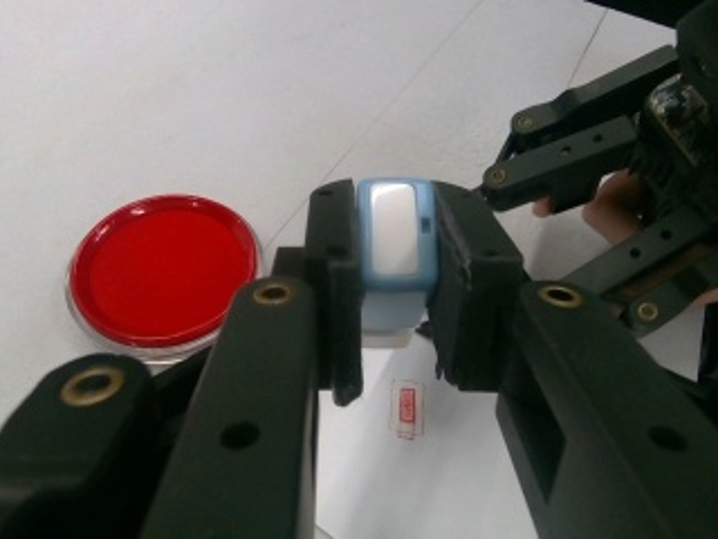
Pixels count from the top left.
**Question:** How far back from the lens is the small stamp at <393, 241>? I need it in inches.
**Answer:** 4.2in

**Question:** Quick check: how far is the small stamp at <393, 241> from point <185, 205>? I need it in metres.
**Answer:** 0.147m

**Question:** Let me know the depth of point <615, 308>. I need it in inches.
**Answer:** 5.8in

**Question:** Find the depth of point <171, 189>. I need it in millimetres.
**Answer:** 245mm

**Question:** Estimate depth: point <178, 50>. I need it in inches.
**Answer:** 12.2in

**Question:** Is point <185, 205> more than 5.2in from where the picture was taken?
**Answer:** Yes

